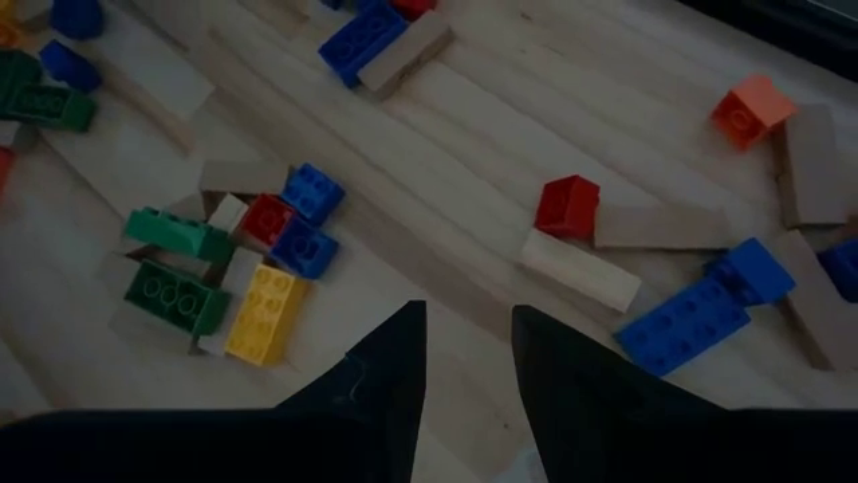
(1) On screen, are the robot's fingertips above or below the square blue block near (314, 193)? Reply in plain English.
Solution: In the frame, the robot's fingertips are below the square blue block near (314, 193).
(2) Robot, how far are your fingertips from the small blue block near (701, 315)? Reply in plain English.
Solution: From the end effector fingertips to the small blue block near (701, 315) it is 20 cm.
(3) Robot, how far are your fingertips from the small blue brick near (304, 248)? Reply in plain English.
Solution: From the end effector fingertips to the small blue brick near (304, 248) it is 22 cm.
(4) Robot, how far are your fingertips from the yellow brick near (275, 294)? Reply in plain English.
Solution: From the end effector fingertips to the yellow brick near (275, 294) it is 22 cm.
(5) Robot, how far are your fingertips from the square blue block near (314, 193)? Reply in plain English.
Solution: From the end effector fingertips to the square blue block near (314, 193) it is 23 cm.
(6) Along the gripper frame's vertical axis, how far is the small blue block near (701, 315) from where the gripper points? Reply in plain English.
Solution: The up/down offset of the small blue block near (701, 315) from the tool axis, in the end effector's frame, is 7 cm down.
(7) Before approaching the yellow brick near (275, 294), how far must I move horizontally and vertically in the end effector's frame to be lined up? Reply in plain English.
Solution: The alignment correction needed for the yellow brick near (275, 294) in the gripper's own frame is 12 cm left and 8 cm down.
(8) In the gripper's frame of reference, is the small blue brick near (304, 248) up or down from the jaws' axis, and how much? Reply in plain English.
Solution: For the arm to point straight at the small blue brick near (304, 248), its up/down shift in the gripper frame is 5 cm down.
